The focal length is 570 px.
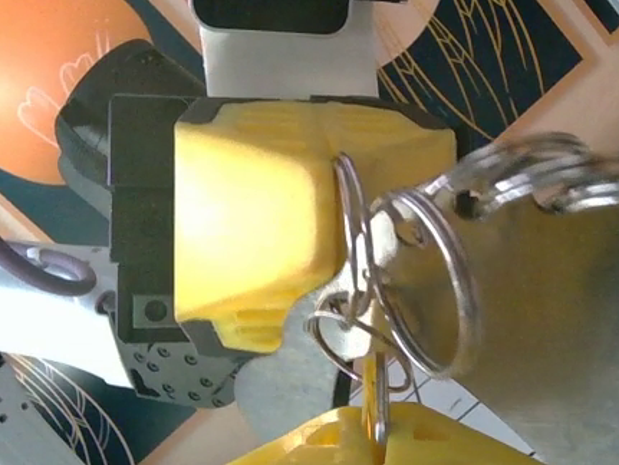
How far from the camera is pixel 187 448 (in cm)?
82.9

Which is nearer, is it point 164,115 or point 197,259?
point 197,259

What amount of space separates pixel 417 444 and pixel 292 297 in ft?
0.090

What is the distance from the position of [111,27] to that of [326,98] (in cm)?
64.6

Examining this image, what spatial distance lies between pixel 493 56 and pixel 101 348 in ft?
1.955

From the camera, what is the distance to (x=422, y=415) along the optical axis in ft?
0.274

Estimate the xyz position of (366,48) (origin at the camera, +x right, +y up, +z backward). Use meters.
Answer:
(0.016, 0.052, -0.160)

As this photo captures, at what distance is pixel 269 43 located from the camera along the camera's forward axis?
15.5 centimetres

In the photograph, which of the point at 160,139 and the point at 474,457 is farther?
the point at 160,139

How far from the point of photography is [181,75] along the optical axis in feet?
0.781

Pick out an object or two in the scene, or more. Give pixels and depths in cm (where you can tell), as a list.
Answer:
- thin silvery strip (379, 408): 8.2 cm
- keyring (466, 297)

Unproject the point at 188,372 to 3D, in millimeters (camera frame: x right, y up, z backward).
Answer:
(-53, -63, -261)

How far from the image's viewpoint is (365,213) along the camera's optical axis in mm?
76

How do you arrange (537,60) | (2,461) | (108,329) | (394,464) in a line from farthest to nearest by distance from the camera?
(537,60) → (2,461) → (108,329) → (394,464)

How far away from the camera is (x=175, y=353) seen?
257 mm

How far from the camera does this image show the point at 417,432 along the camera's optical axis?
8.0 centimetres

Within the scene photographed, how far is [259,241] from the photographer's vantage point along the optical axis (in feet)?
0.280

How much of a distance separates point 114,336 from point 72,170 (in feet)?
0.255
